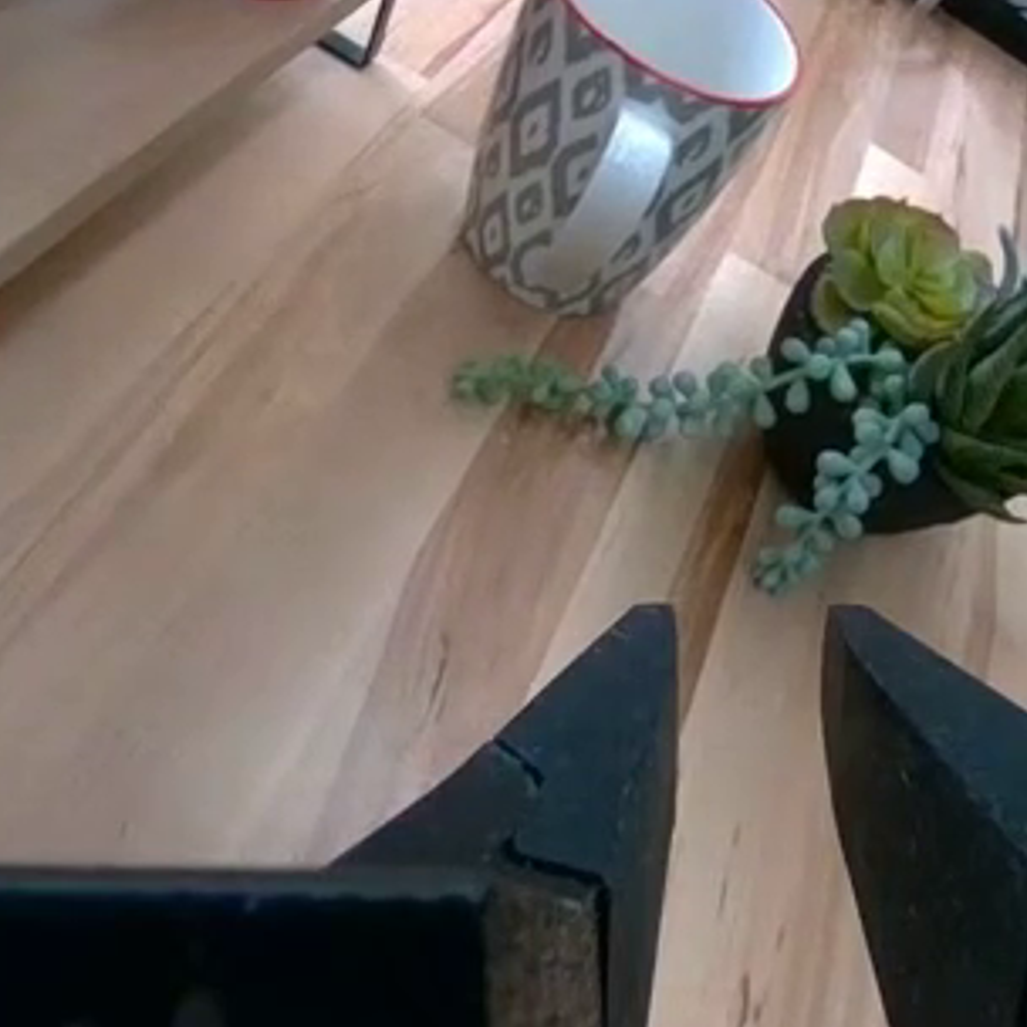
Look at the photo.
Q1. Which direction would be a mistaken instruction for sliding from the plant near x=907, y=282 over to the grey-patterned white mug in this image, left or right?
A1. right

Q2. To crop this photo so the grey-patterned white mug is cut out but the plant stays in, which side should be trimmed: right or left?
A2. left

